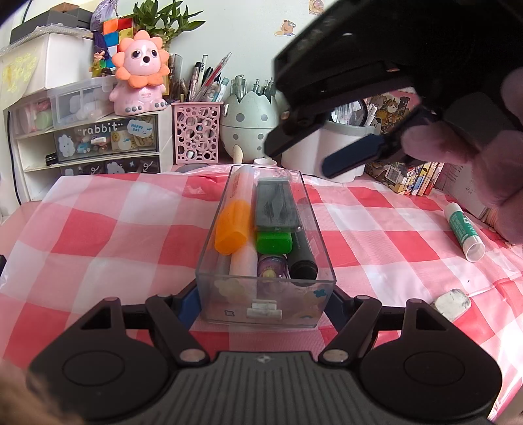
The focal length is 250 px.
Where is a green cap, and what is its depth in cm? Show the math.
Pixel: (273, 242)
Edge pixels: (255, 243), (292, 243)
Apparent size = 292 - 255 = 37 px
Physical size ≈ 2.3 cm
Depth = focal length * physical size / apparent size = 250 * 2.3 / 37 = 15.5 cm
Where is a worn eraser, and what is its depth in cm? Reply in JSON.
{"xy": [451, 304], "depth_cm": 14.3}
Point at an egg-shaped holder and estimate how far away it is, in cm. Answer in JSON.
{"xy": [250, 121], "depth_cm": 31.1}
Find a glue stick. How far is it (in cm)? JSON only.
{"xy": [463, 229], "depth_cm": 22.8}
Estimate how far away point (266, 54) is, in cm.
33.2
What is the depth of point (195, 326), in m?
0.13
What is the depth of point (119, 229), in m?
0.20
